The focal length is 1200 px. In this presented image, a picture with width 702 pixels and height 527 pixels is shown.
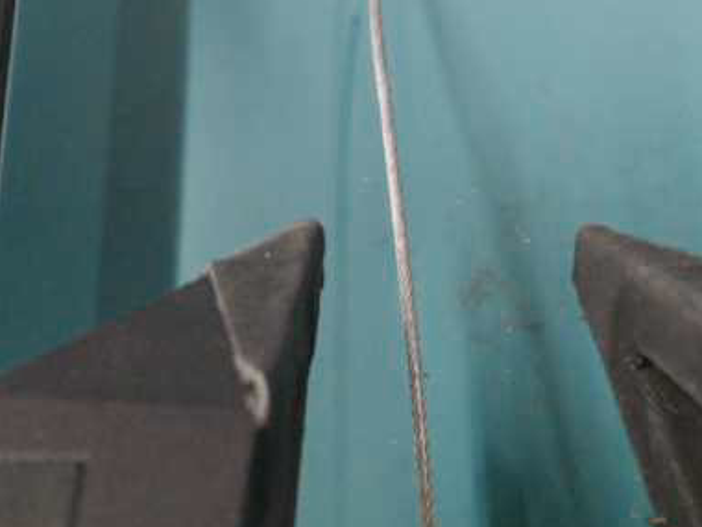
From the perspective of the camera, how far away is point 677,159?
0.213 meters

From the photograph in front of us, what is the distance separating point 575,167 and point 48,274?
0.095 metres

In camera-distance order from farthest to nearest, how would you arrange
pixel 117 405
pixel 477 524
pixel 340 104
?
pixel 340 104
pixel 477 524
pixel 117 405

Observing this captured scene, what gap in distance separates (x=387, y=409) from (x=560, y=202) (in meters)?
0.048

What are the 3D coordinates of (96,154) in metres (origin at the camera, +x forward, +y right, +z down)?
(0.217, -0.046, -0.020)

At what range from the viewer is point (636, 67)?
21.9 cm

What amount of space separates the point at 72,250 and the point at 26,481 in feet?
0.458

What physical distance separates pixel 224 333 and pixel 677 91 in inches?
5.48

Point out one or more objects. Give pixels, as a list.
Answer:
- wire (401,265)

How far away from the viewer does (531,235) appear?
0.210 metres

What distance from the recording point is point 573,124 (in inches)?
8.50

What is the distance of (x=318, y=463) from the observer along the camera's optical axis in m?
0.200

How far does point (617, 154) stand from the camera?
0.214 metres

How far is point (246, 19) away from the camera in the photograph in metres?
0.224

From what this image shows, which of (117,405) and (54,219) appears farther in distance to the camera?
(54,219)

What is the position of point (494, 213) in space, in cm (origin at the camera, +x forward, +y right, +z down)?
(21.2, 2.5, -0.9)

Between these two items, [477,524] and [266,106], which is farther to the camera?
[266,106]

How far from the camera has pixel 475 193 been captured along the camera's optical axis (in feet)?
0.698
